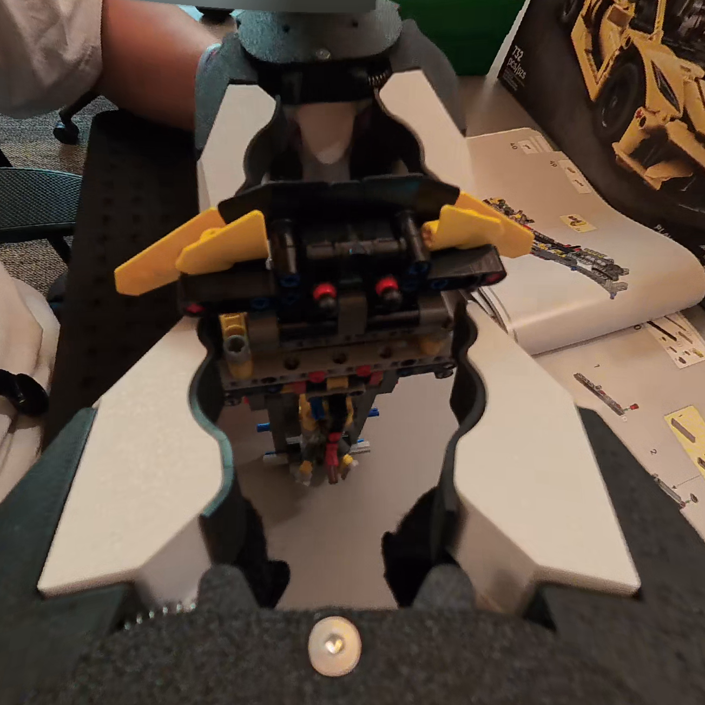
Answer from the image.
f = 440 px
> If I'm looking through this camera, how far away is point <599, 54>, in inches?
17.0
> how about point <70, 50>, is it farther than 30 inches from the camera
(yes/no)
no
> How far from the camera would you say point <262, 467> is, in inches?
12.0
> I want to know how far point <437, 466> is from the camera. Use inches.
12.7
